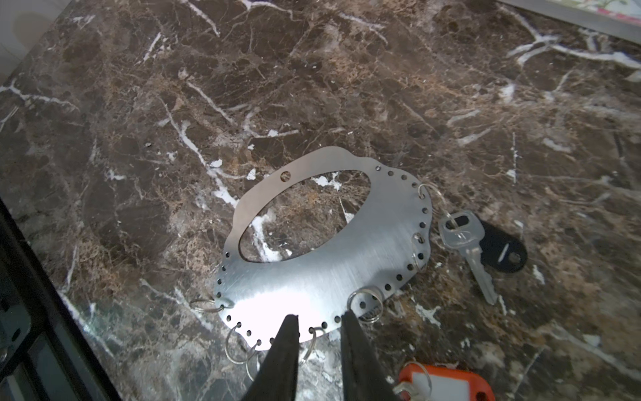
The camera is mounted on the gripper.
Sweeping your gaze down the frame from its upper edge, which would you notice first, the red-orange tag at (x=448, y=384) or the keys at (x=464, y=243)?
the keys
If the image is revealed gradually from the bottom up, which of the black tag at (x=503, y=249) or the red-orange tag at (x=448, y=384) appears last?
the black tag
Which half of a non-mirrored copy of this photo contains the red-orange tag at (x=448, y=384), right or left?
right
